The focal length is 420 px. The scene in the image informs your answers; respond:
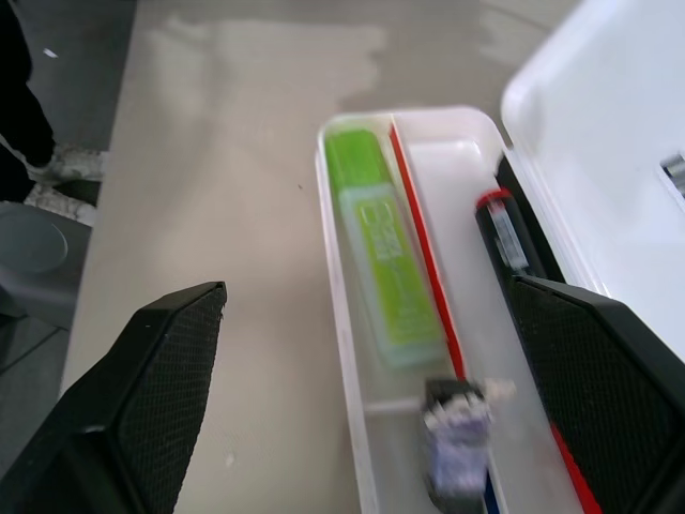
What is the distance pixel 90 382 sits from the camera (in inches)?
2.43

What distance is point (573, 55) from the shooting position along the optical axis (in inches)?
6.96

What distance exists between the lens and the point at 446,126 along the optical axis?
0.212m

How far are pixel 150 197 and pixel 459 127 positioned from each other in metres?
0.156

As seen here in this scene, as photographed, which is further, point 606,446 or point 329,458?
point 329,458

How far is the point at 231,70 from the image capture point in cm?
24.9

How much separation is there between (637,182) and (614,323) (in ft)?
0.352

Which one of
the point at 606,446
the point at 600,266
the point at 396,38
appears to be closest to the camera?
the point at 606,446

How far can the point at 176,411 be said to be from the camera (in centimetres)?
7.2

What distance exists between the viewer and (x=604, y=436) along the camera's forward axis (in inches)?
2.70

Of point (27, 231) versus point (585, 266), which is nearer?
point (585, 266)

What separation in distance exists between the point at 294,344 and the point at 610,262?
0.401 ft

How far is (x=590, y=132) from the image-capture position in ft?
0.549

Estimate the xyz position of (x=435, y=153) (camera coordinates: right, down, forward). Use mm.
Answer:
(49, -52, 213)

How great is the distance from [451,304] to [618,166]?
0.264 feet

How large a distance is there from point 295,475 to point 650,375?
11.5 centimetres

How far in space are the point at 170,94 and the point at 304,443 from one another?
200 millimetres

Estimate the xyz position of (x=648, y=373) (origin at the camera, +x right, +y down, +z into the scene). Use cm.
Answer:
(4.5, 1.7, 6.1)

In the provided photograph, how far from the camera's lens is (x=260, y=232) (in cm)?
19.3

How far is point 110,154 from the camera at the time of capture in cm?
21.6

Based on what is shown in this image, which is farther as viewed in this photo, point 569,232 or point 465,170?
point 465,170

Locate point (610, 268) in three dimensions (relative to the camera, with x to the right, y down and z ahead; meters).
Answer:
(0.101, 0.004, 0.155)

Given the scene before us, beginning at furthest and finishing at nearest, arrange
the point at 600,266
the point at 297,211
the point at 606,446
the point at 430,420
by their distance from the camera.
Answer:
the point at 297,211 → the point at 600,266 → the point at 430,420 → the point at 606,446
